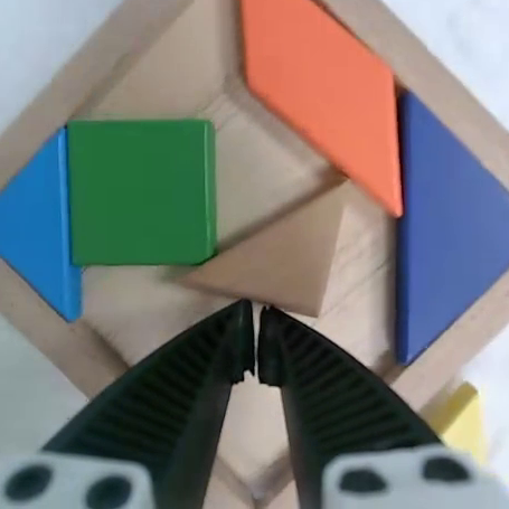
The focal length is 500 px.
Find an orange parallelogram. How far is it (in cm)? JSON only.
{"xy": [322, 84], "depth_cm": 13.0}
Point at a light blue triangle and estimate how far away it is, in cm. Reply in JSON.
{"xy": [33, 224], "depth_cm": 13.4}
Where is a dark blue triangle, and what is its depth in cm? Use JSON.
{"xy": [456, 224], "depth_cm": 13.2}
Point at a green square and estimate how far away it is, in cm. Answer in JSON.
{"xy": [141, 191], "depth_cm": 13.1}
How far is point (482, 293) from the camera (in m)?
0.134
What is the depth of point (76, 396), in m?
0.142
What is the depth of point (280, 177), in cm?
13.6
